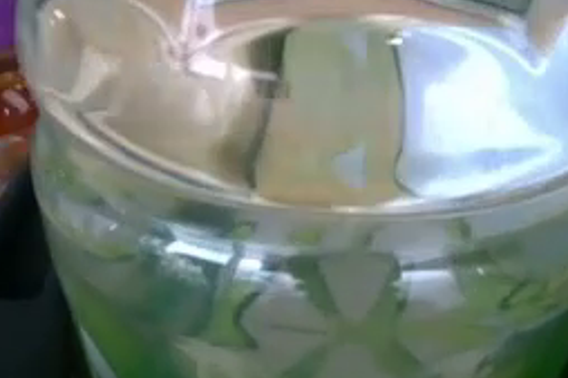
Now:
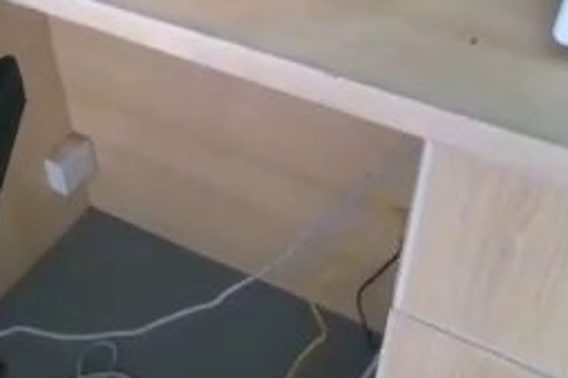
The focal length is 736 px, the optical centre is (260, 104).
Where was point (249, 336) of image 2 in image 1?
out of view
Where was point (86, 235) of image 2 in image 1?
out of view
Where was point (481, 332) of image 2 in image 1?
out of view
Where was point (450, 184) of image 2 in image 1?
out of view
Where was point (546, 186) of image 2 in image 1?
out of view
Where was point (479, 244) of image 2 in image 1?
out of view
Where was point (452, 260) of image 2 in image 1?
out of view
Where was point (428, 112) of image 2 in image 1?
out of view
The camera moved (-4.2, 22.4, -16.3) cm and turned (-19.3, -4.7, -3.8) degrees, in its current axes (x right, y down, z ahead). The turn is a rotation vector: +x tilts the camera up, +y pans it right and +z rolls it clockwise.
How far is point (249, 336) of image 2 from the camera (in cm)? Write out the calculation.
Same point in image 1: out of view, so can't triangulate
Estimated depth ≈ 129.6 cm
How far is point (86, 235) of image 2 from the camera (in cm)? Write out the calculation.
Same point in image 1: out of view, so can't triangulate
Estimated depth ≈ 147.3 cm
